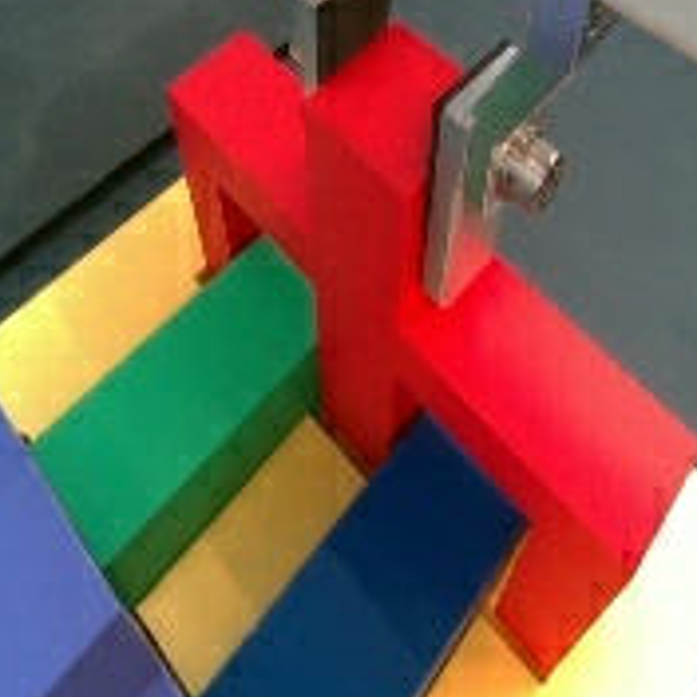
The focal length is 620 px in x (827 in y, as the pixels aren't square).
Length of the straight line joining the spot at (x=73, y=223) and the spot at (x=524, y=326) in meters?

Estimated: 0.256 meters.

Roughly how far is the spot at (x=433, y=548) from the spot at (x=184, y=572) in the actual scene in meters?

Just about 0.073 meters.

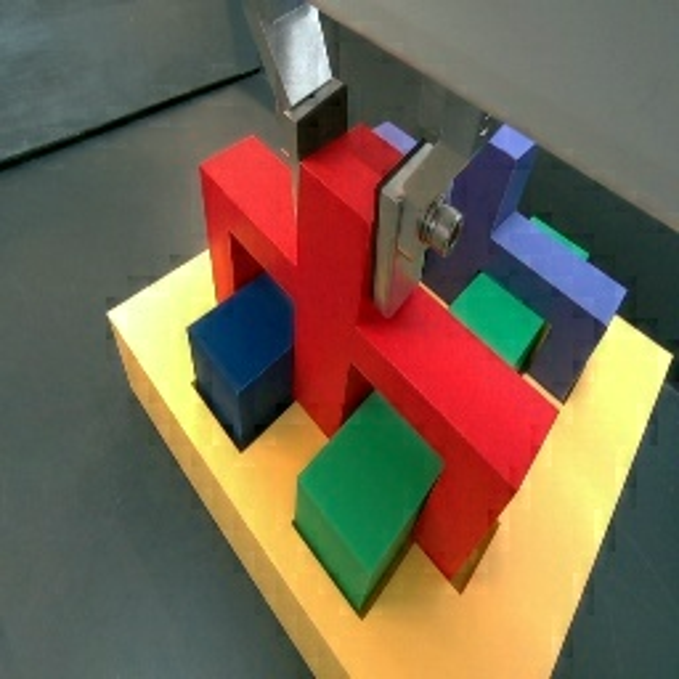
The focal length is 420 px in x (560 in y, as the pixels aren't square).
Length of the straight line joining the spot at (x=88, y=234) and the spot at (x=237, y=240) in meters?

Estimated: 0.207 meters.

Roughly how far is the spot at (x=319, y=568) from the spot at (x=35, y=250) in the actual scene in meters?

Just about 0.293 meters.

